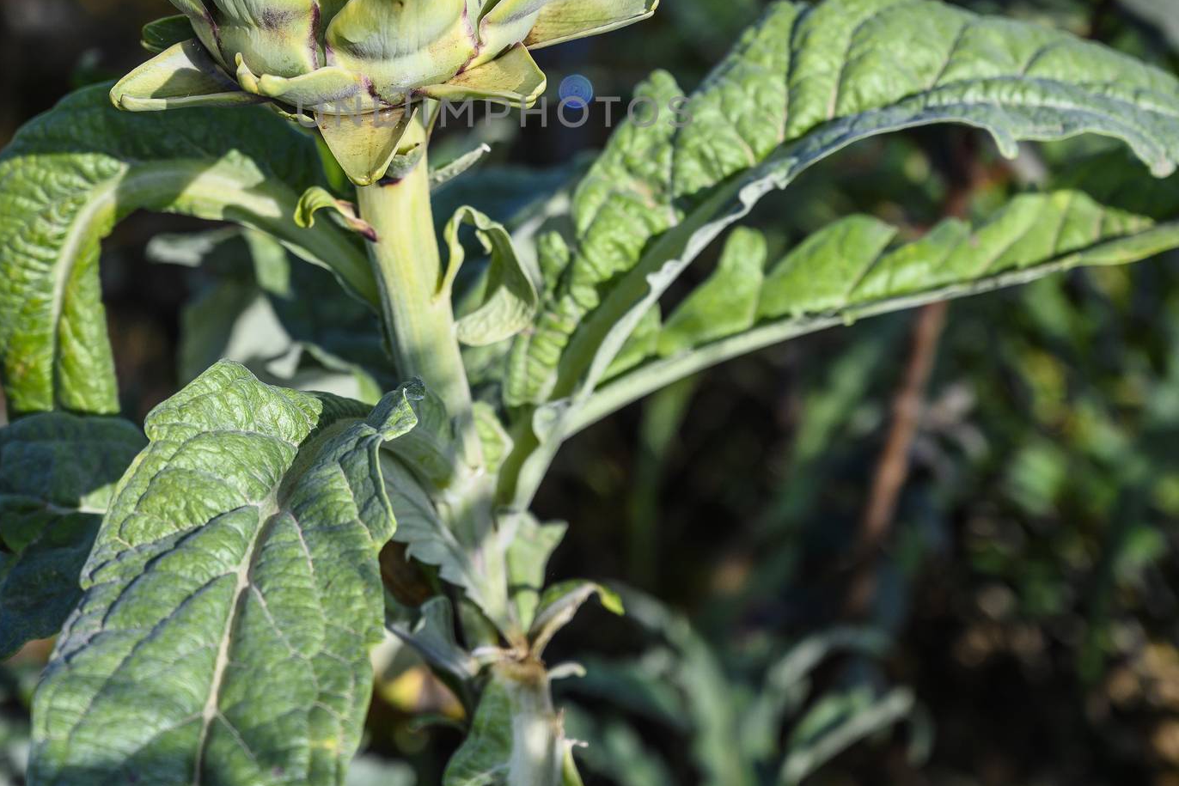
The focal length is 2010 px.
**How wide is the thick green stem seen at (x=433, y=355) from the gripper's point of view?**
0.012 m

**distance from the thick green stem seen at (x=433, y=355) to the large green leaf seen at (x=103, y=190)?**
0.075 m

